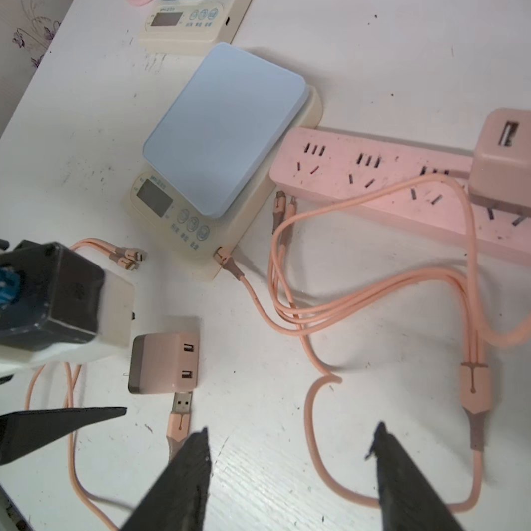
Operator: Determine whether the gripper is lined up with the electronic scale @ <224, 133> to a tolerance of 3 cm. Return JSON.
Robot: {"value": false}
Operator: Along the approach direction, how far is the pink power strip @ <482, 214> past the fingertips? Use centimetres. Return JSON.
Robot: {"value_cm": 11.5}
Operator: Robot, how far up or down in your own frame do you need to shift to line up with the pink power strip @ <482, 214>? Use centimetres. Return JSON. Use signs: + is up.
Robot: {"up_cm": 2.6}
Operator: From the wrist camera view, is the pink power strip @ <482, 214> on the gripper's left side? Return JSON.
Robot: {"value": false}
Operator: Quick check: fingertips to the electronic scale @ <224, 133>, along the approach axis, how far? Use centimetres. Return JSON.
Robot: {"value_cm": 23.0}
